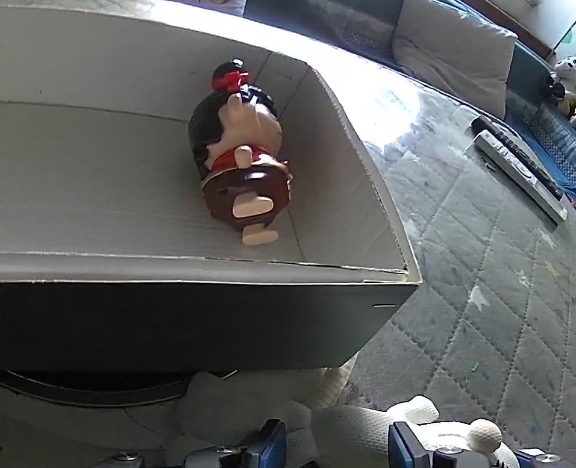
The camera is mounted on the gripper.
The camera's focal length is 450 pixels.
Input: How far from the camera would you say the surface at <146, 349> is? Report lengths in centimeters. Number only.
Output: 15.6
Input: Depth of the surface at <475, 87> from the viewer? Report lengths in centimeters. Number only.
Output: 178.3
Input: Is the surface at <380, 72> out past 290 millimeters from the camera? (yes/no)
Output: yes
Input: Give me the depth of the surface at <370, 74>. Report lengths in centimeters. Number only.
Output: 53.9
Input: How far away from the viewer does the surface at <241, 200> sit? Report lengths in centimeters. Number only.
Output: 21.2
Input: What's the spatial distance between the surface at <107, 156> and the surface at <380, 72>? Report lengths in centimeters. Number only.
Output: 41.8
